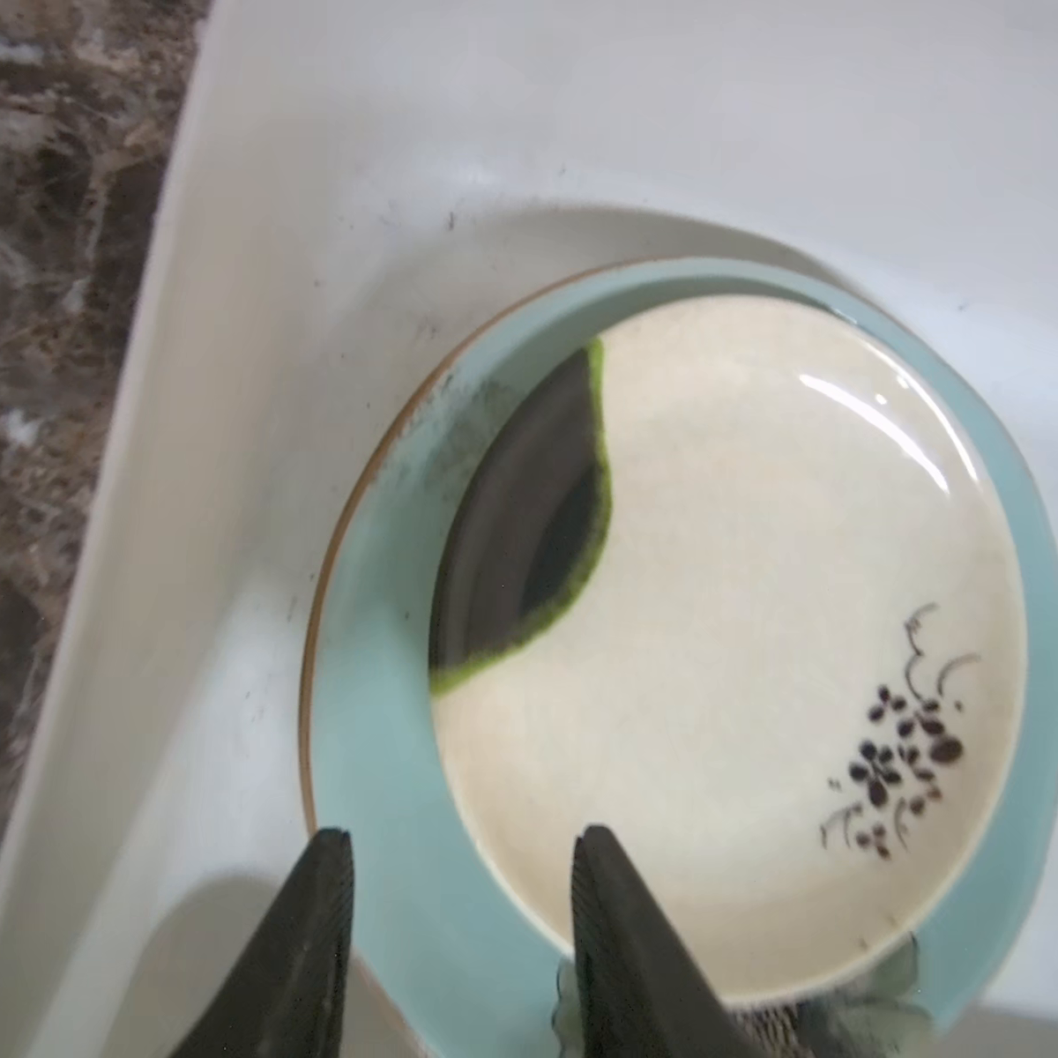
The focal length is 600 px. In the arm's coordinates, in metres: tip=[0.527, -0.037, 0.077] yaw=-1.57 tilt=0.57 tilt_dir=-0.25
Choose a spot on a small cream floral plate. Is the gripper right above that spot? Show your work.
Small cream floral plate: at (720, 643)
Going straight down, the gripper lands at: (426, 778)
Offset right in the picture: about 0.075 m
Offset up in the picture: about 0.028 m
Picture right, in the arm's axes = (cos(yaw), sin(yaw)) = (cos(-1.57), sin(-1.57)) = (0.001, -1.000)
Picture up, in the arm's axes = (-sin(yaw), cos(yaw)) = (1.000, 0.001)
Move = offset right * picture right + offset up * picture up = 0.075 * (0.001, -1.000) + 0.028 * (1.000, 0.001) = (0.028, -0.075) m
Goal = tip + move = (0.527, -0.037) + (0.028, -0.075) = (0.555, -0.112) m
Distance to move = sqrt(0.028^2 + (-0.075)^2) = 0.080 m
Lined up (within 0.02 m)? 0.080 >= 0.02, so no
